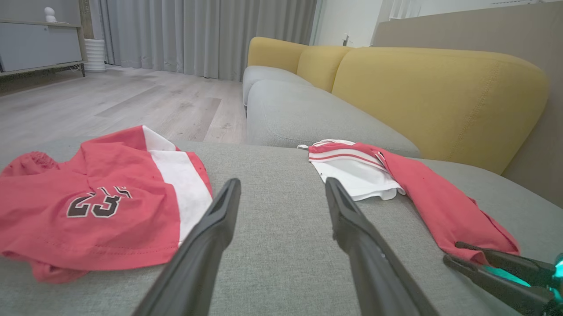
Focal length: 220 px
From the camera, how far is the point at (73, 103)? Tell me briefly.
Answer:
Relative to the camera, the point at (73, 103) sits at a depth of 146.6 cm.
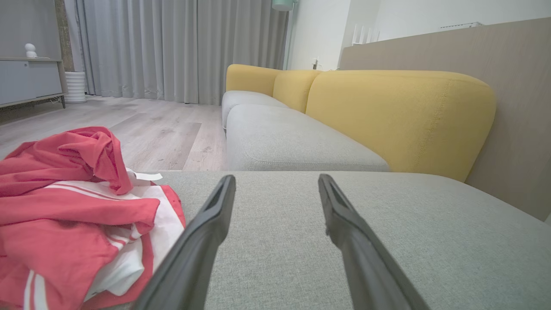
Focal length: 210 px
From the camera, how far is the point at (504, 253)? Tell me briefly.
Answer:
Relative to the camera, the point at (504, 253) sits at a depth of 29.1 cm.
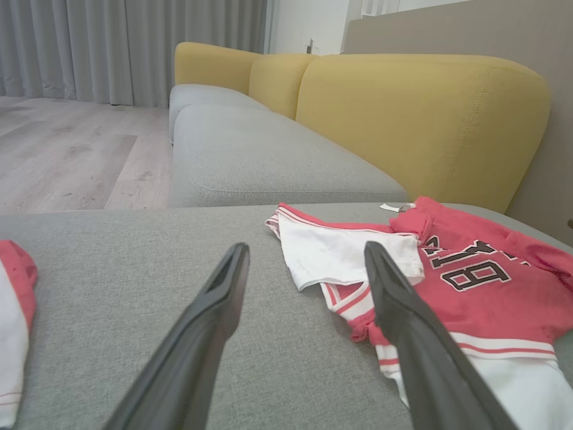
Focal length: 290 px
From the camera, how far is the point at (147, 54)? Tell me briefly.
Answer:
Relative to the camera, the point at (147, 54) sits at a depth of 303.7 cm.
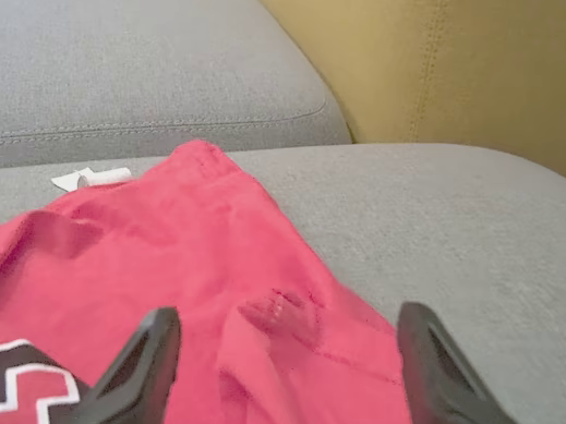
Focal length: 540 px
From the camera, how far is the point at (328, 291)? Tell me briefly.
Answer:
Relative to the camera, the point at (328, 291) sits at a depth of 20.2 cm.
